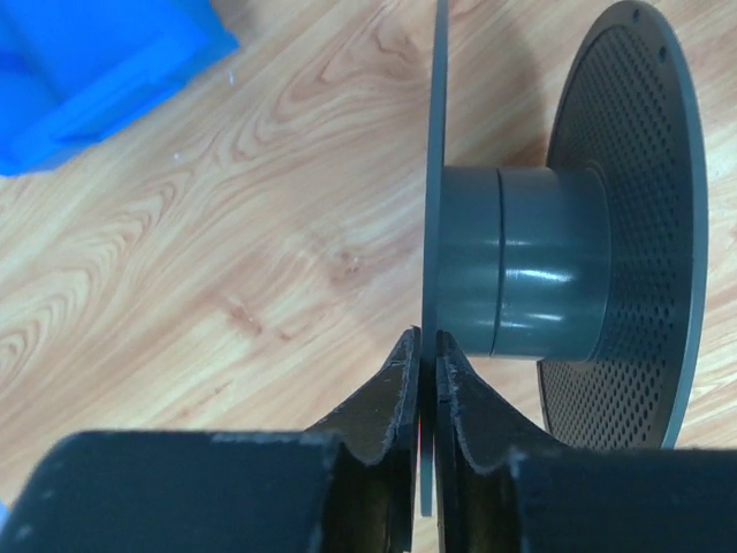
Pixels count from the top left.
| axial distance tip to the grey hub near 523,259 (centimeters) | 3.2 |
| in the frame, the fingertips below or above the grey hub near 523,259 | below |
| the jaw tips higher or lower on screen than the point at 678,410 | higher |
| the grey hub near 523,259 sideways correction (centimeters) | right by 3.2 |
